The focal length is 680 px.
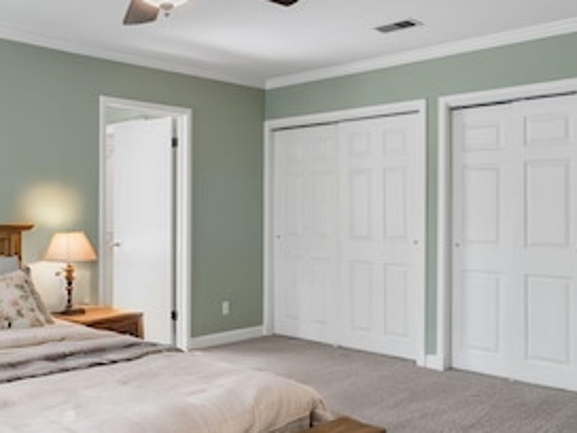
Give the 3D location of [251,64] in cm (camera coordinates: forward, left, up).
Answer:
(587, 34, 131)

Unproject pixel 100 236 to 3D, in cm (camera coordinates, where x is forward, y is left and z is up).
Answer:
(504, 144, -15)

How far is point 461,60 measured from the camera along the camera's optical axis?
537cm

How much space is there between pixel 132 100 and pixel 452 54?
2.49m

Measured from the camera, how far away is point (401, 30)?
4.91 m

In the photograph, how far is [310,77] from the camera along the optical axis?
622 centimetres

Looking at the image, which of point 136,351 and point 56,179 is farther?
point 56,179

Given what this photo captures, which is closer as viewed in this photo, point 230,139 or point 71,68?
point 71,68

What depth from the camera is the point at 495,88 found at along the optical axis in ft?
17.1

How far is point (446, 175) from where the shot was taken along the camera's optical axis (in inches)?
217

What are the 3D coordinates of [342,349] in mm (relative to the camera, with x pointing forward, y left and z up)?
(6128, -435, -1151)

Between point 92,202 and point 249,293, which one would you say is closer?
point 92,202

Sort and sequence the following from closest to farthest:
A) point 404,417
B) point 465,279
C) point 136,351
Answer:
point 136,351, point 404,417, point 465,279

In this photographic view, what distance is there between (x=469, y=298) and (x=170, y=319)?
243 cm

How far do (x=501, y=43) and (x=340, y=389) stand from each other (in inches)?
107

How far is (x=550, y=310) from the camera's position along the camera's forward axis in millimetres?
5107

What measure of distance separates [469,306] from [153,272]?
102 inches

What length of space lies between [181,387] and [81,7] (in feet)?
8.44

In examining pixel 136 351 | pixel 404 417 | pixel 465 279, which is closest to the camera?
pixel 136 351

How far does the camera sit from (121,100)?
5240 millimetres

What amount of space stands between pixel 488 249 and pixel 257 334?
7.55ft

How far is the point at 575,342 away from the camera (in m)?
4.99

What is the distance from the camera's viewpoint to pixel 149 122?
597 centimetres
